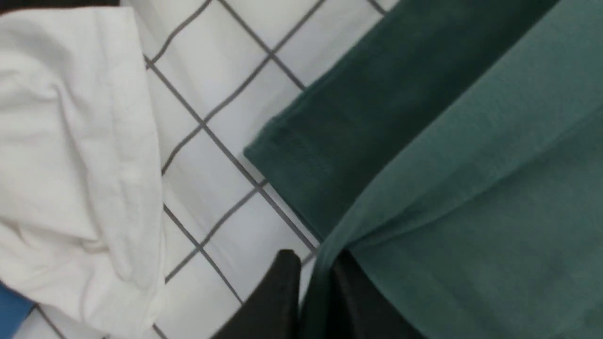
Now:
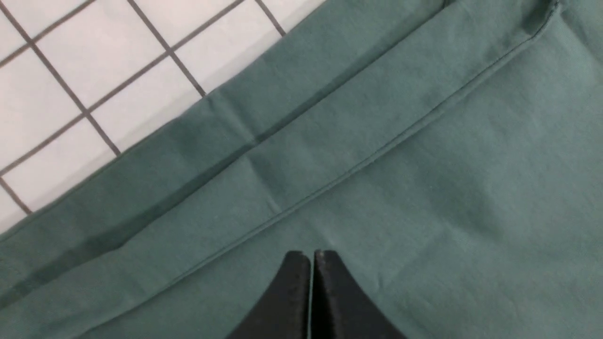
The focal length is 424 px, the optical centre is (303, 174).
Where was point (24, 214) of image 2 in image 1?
[302, 92]
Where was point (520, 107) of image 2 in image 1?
out of view
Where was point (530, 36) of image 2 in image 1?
out of view
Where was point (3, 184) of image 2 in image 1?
[280, 63]
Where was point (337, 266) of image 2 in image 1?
on the gripper
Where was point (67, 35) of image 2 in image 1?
out of view
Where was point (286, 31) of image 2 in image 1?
out of view
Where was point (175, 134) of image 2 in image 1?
out of view
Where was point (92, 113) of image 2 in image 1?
out of view
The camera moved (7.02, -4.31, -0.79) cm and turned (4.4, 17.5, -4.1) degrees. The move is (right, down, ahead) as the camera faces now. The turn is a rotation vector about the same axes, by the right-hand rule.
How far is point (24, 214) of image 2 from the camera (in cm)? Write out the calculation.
In image 1: (302, 92)
Lens distortion: small
Without the rotation = (302, 92) rotated by (-4.4, -17.5, 4.1) degrees = (174, 118)
Parallax in x = 174 − 24 = 150 px
Pixels from centre = 174 − 303 = -129 px
Depth = (focal length × move right − pixels from centre × move ahead) ÷ parallax = (424 × 7.02 − (-129) × (-0.79)) ÷ 150 = (2976.48 − 101.91) ÷ 150 = 2874.57 ÷ 150 = 19.2 cm
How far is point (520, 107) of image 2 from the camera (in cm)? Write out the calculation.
In image 1: out of view, so can't triangulate
Depth ≈ 20.1 cm
